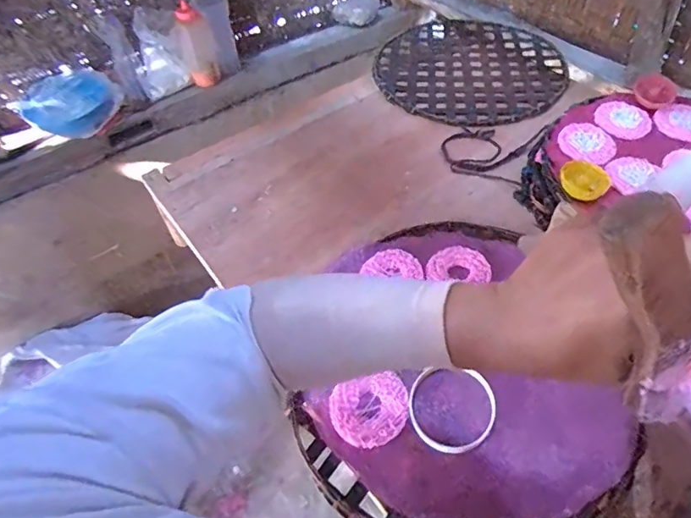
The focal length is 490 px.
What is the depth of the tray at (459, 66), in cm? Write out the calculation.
Edge pixels: (372, 68), (570, 78)
True size ≈ 40.5 cm
Size in the image = √((570 − 372)² + (78 − 68)²) = 198 px
Distance = focal length × true size ÷ size in the image = 490 × 40.5 ÷ 198 = 100.2 cm
